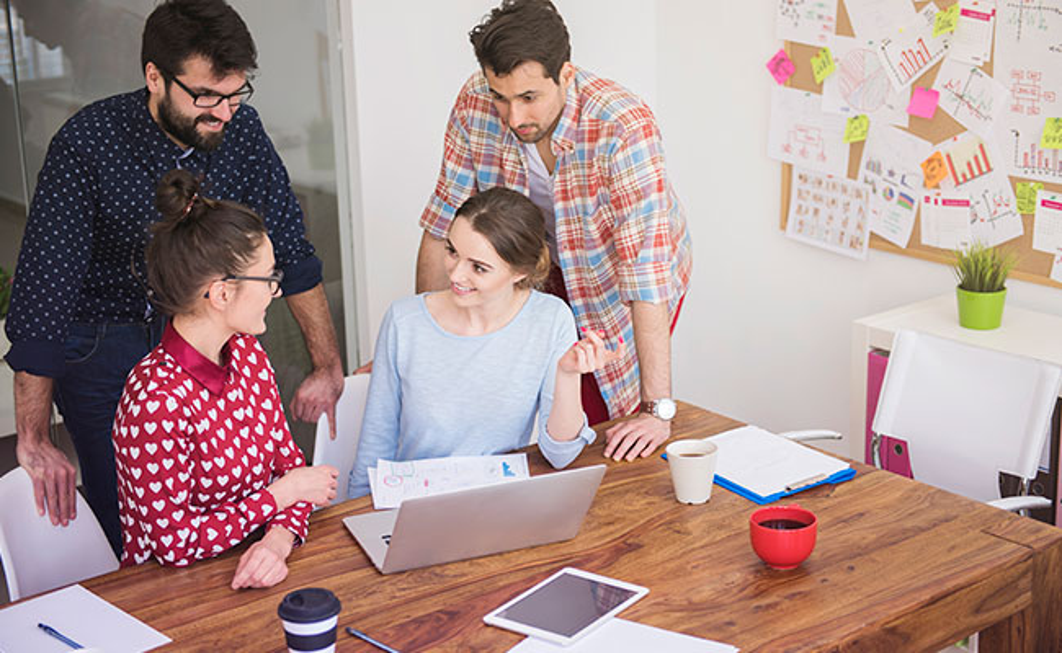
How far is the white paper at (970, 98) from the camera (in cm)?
313.5
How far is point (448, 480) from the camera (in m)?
2.064
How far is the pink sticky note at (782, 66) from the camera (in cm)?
365.6
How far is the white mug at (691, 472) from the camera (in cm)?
197.6
